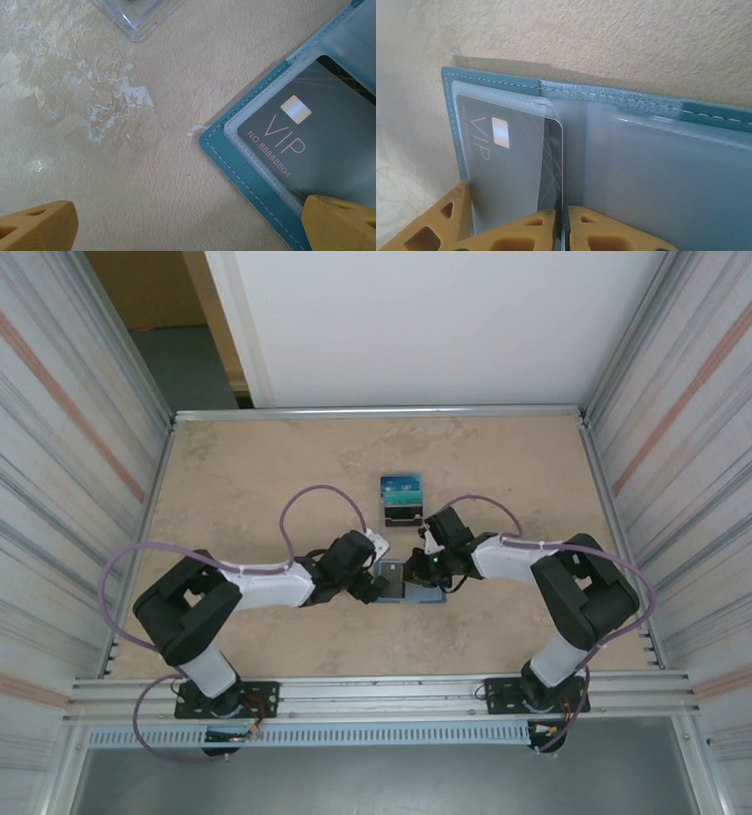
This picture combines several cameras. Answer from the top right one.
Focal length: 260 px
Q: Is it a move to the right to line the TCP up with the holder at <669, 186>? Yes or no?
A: Yes
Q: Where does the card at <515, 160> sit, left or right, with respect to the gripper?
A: left
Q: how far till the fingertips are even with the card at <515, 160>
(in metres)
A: 0.014
